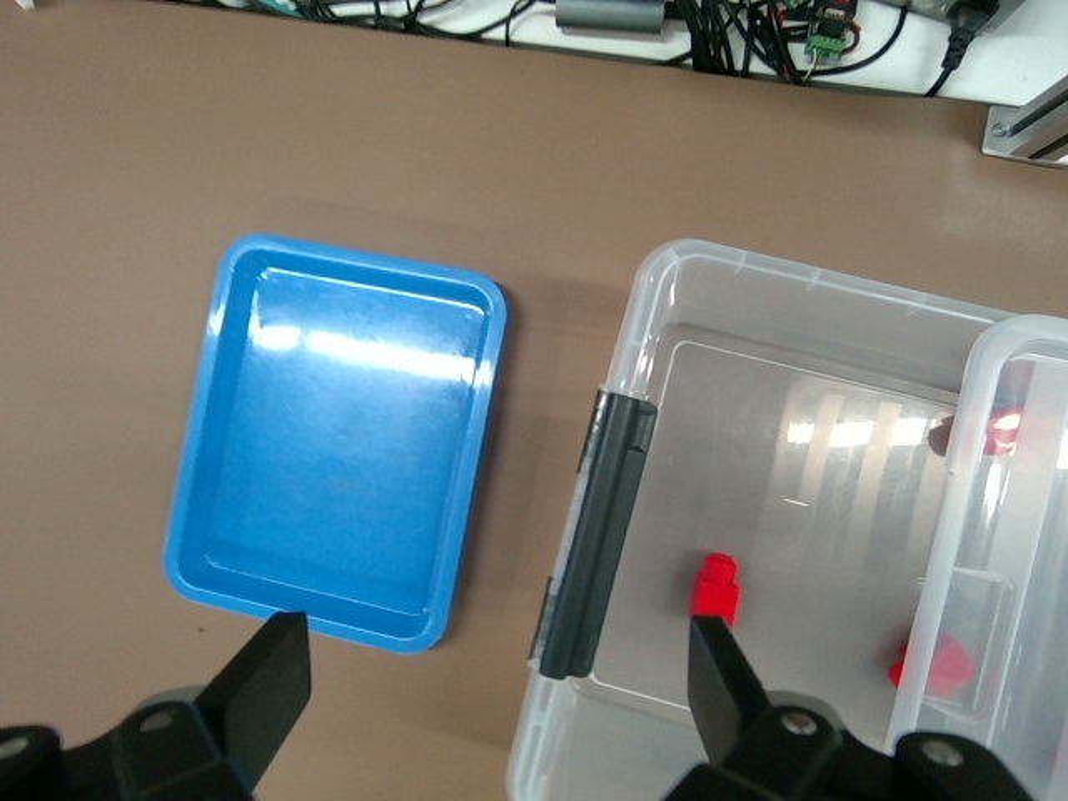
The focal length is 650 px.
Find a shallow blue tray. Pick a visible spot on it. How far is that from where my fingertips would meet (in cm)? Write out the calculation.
Where the fingertips would meet: at (498, 652), depth ≈ 16.4 cm
Shallow blue tray: at (336, 434), depth ≈ 58.5 cm
Ahead = object depth - fingertip depth = 58.5 - 16.4 = 42.1 cm
Right of the fingertips ≈ -17.3 cm
Down from the fingertips ≈ -3.8 cm
Straight-line distance = √(ahead² + right² + down²) = √(42.1² + (-17.3)² + (-3.8)²) = 45.7 cm
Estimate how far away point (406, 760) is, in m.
0.578
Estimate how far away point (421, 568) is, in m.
0.576
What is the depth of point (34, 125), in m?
0.617
